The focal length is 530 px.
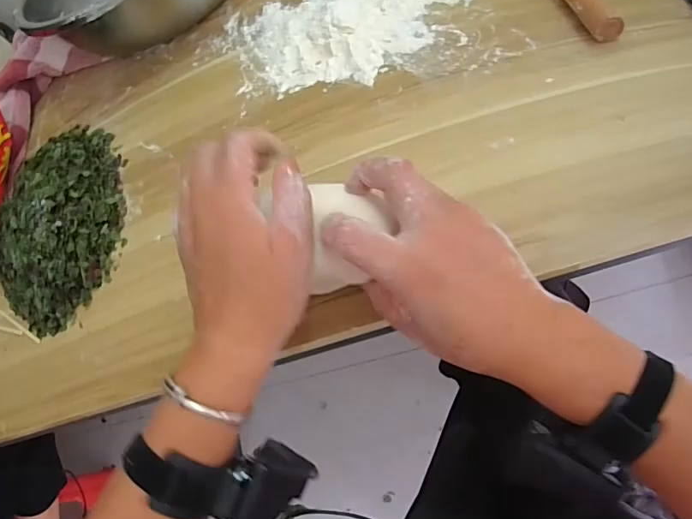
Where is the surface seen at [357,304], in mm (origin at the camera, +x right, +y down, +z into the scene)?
(8, 30, 353)

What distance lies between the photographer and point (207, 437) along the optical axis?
0.871ft

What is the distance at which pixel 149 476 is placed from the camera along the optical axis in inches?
9.95

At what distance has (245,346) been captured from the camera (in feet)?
0.895

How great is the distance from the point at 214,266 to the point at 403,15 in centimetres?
28.4

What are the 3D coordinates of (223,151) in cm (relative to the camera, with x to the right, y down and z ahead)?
(-6.8, -6.2, 28.7)

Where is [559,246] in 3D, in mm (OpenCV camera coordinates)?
(138, -12, 324)

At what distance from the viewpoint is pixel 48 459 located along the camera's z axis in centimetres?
90.3

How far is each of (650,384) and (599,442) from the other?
0.043 meters

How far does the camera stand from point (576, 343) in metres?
0.261

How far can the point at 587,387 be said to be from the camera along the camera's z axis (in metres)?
0.252

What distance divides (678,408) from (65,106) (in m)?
0.646

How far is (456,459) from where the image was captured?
48.5cm

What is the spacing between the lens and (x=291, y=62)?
435mm

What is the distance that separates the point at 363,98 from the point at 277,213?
17.3 cm

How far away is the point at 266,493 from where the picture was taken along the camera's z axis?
27.8 cm

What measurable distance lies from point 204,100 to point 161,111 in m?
0.051
